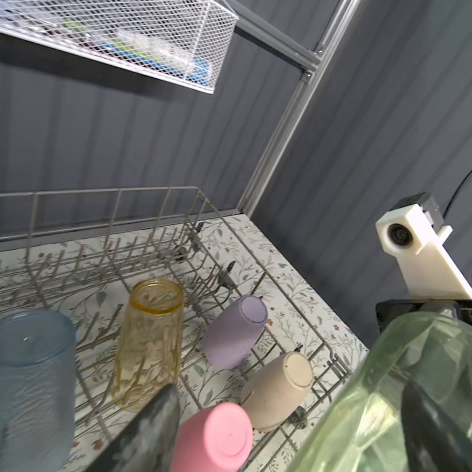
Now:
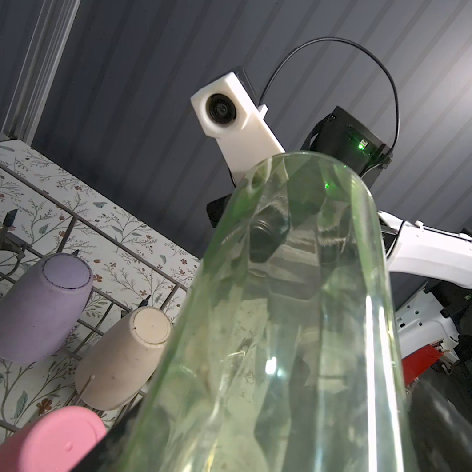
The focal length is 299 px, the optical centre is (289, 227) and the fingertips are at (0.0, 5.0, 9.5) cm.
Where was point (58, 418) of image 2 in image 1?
[227, 409]
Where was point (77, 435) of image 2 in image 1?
[236, 428]
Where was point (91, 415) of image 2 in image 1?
[247, 419]
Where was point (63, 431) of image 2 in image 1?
[229, 420]
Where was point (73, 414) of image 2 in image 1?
[236, 411]
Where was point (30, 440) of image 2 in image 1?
[212, 415]
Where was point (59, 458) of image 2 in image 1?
[225, 439]
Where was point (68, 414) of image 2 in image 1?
[233, 409]
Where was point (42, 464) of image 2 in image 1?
[214, 435]
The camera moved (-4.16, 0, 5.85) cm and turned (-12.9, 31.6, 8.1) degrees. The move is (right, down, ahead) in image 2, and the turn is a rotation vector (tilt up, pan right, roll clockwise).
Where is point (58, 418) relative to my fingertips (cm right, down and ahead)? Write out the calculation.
Same point in image 1: (227, 409)
Lens distortion: small, but non-square pixels can throw off triangulation
Depth by eye ≈ 23.4 cm
Right of the camera ≈ -18.1 cm
Down from the camera ≈ 14.0 cm
From the fingertips = (right, down, depth) - fingertips = (-18.1, 14.0, 23.4) - (0.0, 5.0, 9.5) = (-18.1, 9.0, 13.9) cm
Between the fingers? no
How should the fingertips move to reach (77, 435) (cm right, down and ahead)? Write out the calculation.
Same point in image 1: (236, 428)
Lens distortion: small
Without the rotation = (236, 428) rotated by (12.9, -31.6, -8.1) degrees = (80, 395)
Shift in y = 395 - 435 = -40 px
Pixels from centre = 395 - 227 = 168 px
Depth = (focal length * move down - pixels from centre * move ahead) / shift = (299 * 0 - 168 * 5.85) / (-40) = (0 - 982.8) / (-40) = -982.8 / (-40) = 24.6 cm
Right of the camera ≈ -17.5 cm
Down from the camera ≈ 16.1 cm
From the fingertips = (right, down, depth) - fingertips = (-17.5, 16.1, 24.6) - (0.0, 5.0, 9.5) = (-17.5, 11.1, 15.1) cm
Between the fingers? no
